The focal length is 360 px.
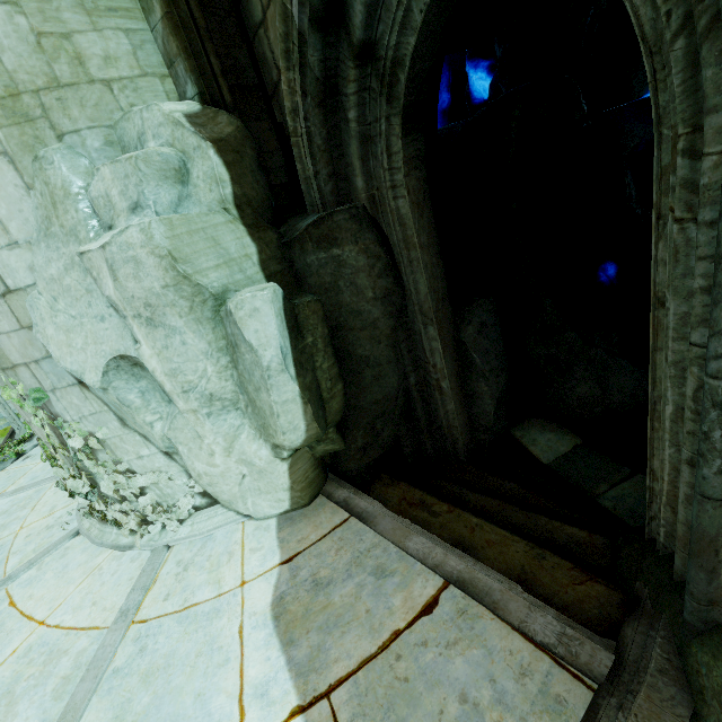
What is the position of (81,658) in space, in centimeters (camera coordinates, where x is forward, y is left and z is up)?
(380, 294, -313)

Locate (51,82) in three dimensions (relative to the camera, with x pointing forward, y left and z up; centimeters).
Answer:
(333, 286, 257)

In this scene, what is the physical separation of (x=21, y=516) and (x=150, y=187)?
726cm

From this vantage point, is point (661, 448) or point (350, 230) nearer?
point (661, 448)

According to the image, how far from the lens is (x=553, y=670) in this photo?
2611 mm

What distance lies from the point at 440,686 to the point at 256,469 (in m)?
2.79

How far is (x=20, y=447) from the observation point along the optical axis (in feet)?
32.2

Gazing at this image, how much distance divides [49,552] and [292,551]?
4229mm

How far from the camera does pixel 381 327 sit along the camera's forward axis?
455 centimetres

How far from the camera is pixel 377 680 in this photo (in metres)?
2.87

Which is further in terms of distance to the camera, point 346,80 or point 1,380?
point 1,380

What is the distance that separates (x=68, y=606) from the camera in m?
4.49

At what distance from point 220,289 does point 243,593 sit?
10.7ft

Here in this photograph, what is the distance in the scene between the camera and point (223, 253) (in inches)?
139

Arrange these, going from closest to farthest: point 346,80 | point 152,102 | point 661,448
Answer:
point 661,448 → point 346,80 → point 152,102

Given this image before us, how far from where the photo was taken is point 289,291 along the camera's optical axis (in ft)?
13.2

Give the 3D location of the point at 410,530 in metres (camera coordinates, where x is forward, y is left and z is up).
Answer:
(3.98, -0.54, -1.87)

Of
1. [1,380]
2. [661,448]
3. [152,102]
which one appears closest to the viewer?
[661,448]

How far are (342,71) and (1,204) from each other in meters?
3.54

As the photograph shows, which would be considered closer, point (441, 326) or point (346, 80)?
point (346, 80)

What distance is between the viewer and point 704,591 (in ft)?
6.82

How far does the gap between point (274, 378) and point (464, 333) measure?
8.20 ft

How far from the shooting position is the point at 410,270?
4.27m
